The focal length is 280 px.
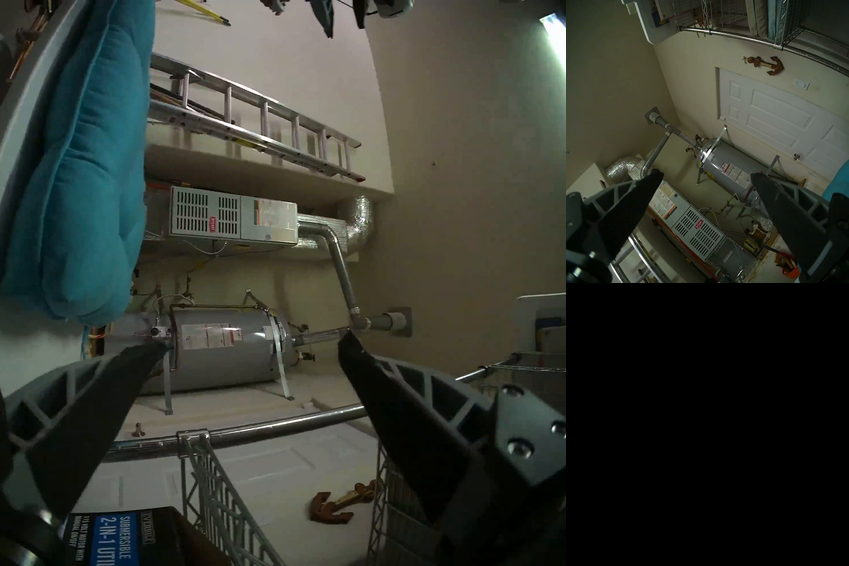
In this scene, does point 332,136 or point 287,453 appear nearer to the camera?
point 287,453

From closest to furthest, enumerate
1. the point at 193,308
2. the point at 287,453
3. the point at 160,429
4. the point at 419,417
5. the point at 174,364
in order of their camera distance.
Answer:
the point at 419,417 → the point at 287,453 → the point at 160,429 → the point at 174,364 → the point at 193,308

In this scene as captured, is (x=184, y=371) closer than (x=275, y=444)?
No

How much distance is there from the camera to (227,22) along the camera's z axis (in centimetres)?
201.0

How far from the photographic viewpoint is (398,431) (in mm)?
78

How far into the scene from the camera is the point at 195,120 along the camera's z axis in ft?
5.104

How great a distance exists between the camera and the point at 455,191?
222.2 centimetres

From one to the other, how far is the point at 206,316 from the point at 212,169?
1.162m

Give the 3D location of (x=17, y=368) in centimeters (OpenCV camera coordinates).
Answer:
(-25.0, 8.4, 20.9)

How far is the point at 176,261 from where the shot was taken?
2.378m

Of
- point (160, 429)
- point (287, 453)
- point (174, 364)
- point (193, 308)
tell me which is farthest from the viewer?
point (193, 308)

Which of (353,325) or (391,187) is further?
(391,187)

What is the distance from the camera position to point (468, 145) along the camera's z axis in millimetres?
2089

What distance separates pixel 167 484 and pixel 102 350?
99.8cm

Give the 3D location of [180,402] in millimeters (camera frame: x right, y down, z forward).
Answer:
(-702, 834, 1823)

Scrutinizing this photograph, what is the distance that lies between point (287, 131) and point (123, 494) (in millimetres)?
2507

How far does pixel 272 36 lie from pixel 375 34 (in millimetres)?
1460

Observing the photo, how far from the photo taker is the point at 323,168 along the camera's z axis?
7.443ft

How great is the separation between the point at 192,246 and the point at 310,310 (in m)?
1.503

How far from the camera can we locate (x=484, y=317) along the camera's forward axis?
2.022 m

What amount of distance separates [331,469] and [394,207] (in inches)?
95.12

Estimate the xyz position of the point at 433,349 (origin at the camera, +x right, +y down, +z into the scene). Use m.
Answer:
(1.301, 0.564, 2.396)

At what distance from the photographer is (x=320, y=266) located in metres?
3.126
